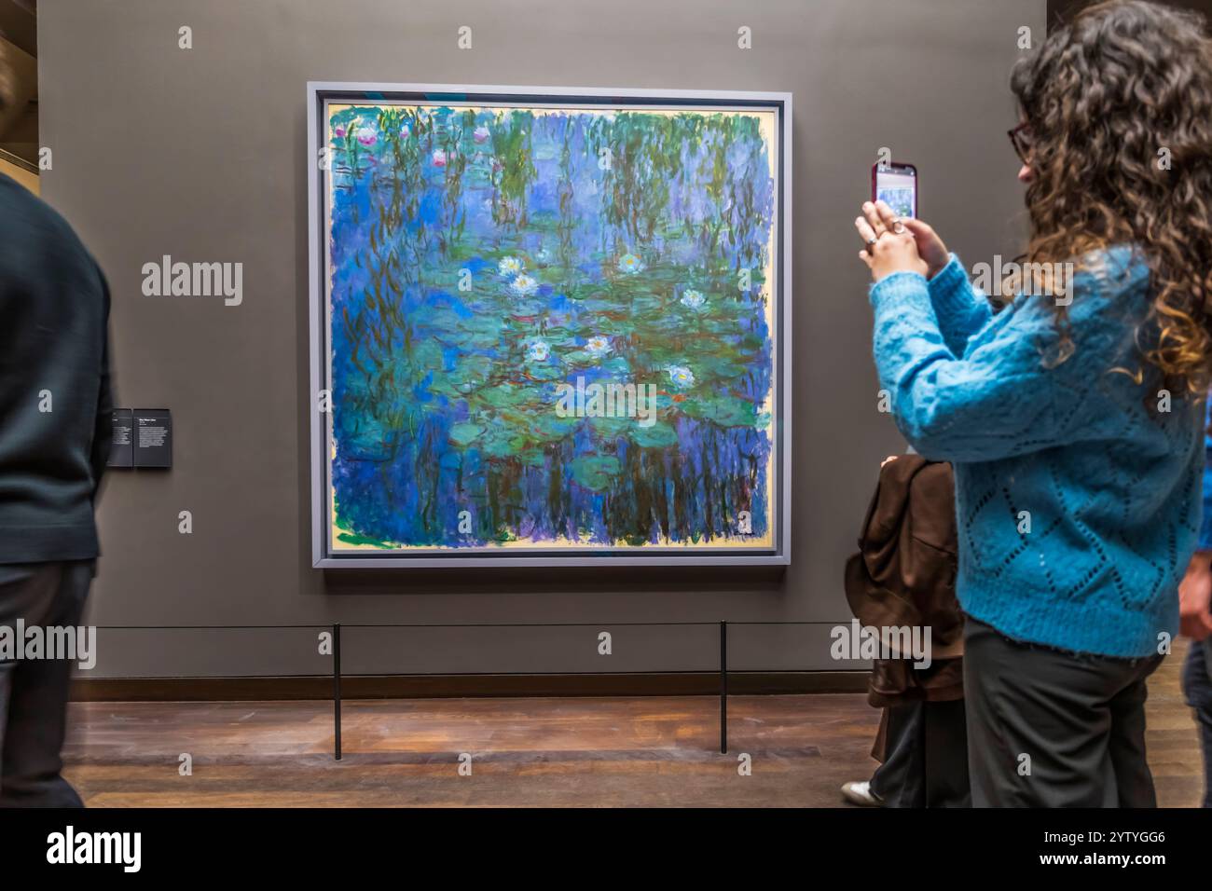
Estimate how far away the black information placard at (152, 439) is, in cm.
389.5
